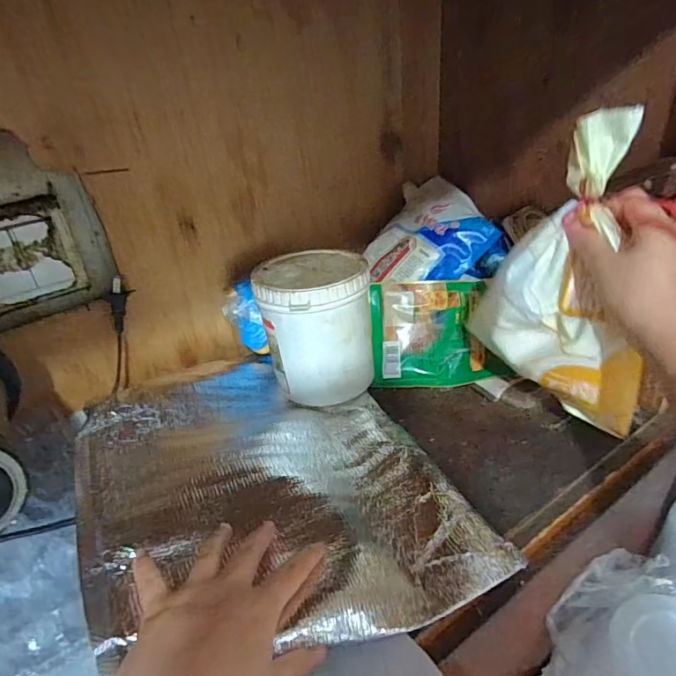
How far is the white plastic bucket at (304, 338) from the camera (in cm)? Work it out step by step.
Endpoints: (311, 249), (311, 407)
True size: about 16.3 cm
Apparent size = 407 - 249 = 158 px
Focal length: about 500 px
Distance from the camera = focal length * true size / apparent size = 500 * 16.3 / 158 = 51.6 cm
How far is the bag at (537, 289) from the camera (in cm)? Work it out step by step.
Endpoints: (619, 106), (617, 437)
True size: about 26.1 cm
Apparent size = sqrt((619 - 617)^2 + (437 - 106)^2) = 331 px
Distance from the camera = focal length * true size / apparent size = 500 * 26.1 / 331 = 39.4 cm
